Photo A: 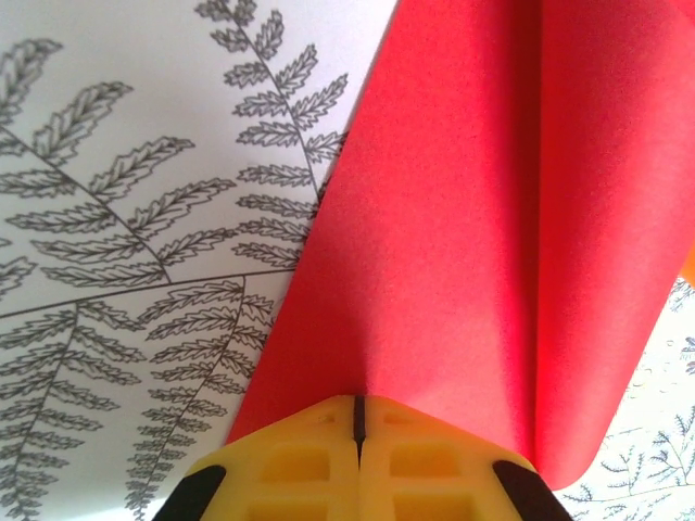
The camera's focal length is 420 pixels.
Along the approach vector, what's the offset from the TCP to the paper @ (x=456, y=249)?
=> around 0.6 cm
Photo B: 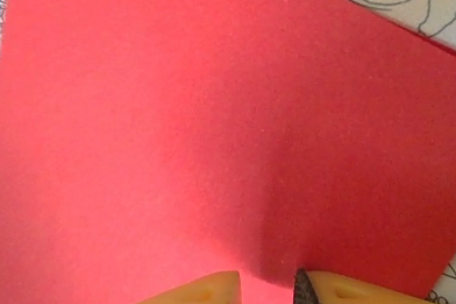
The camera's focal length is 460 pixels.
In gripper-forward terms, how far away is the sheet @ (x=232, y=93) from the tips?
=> around 0.7 cm
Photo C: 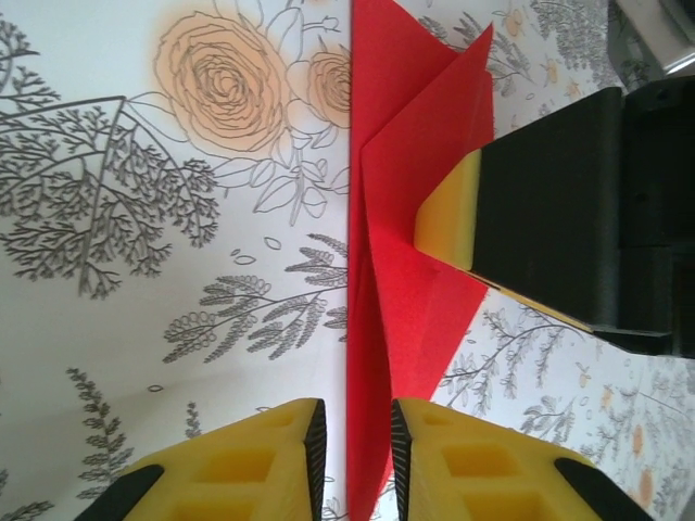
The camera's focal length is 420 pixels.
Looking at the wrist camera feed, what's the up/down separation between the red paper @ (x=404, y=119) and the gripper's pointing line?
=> 5.0 cm up
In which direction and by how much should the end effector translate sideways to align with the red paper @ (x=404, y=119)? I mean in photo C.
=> 1.8 cm to the right
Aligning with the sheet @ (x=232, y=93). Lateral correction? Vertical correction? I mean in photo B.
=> 0.8 cm to the left; 4.0 cm up
